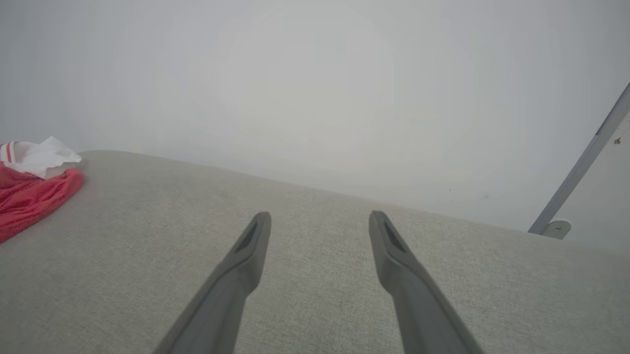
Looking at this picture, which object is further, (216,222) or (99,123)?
(99,123)

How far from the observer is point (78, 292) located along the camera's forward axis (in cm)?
22.9

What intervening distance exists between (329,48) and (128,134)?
59.9cm

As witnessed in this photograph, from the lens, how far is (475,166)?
43.3 centimetres

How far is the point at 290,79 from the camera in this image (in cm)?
45.0

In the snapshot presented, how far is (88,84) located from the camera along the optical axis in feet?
1.97

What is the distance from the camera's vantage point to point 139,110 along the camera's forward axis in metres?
0.60

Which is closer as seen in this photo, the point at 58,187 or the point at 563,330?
the point at 563,330

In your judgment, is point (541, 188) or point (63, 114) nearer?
point (541, 188)

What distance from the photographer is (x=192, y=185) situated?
37.8 centimetres

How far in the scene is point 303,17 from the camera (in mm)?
389

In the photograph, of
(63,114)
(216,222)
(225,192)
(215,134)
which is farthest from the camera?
(63,114)

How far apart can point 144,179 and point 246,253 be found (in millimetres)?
407

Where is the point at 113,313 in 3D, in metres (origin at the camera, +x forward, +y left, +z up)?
(0.211, 0.182, -0.126)

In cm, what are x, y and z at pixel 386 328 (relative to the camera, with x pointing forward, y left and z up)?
(20.2, -6.1, -12.9)

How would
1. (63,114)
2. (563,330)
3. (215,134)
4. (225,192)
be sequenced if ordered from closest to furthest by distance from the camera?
1. (563,330)
2. (225,192)
3. (215,134)
4. (63,114)

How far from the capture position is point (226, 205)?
0.33 m

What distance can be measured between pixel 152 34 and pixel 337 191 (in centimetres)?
50.0

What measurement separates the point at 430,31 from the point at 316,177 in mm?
335

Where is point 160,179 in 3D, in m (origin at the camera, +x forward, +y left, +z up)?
(0.394, 0.252, -0.007)

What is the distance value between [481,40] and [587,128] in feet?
0.71

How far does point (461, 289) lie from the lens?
0.23 metres

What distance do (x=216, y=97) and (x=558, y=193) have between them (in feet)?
2.31
